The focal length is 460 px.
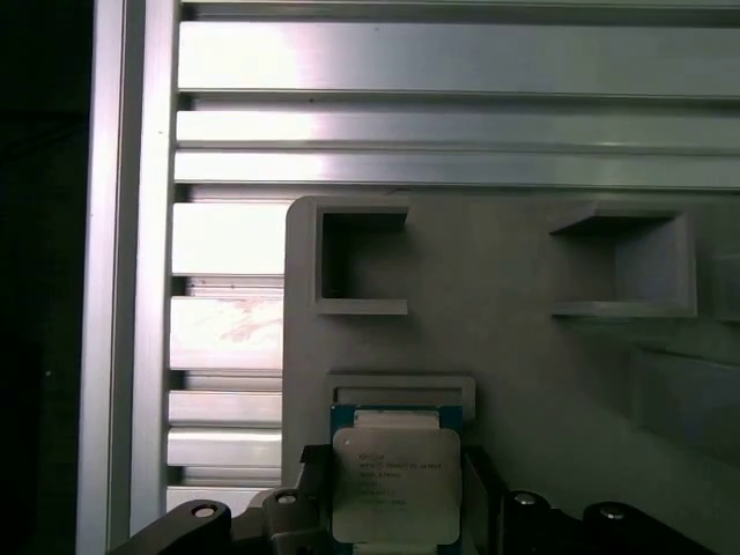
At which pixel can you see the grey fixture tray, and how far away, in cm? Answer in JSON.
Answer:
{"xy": [519, 380], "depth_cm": 18.6}

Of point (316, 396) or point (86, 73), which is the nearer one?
point (316, 396)

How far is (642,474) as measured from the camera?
18.5cm

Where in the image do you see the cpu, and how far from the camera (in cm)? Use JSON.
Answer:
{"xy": [392, 485], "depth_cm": 14.9}

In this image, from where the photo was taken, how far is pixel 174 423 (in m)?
0.194

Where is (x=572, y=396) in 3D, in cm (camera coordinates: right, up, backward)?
(8.3, -4.6, -18.6)

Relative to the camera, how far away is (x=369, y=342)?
7.36 inches

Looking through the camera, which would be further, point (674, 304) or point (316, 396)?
point (316, 396)

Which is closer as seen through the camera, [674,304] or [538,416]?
[674,304]

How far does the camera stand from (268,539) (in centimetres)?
10.0

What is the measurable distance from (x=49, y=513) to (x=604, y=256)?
127.8 centimetres

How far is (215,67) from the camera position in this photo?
0.651 ft

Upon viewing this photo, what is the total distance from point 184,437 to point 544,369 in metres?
0.153

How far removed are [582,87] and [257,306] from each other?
0.169 m

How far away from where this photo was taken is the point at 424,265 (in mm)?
188

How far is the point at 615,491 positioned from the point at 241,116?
8.74 inches

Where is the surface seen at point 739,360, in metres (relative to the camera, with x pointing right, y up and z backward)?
(0.153, -0.032, -0.187)

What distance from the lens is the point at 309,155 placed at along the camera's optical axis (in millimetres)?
198

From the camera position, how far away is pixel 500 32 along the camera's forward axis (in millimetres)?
198
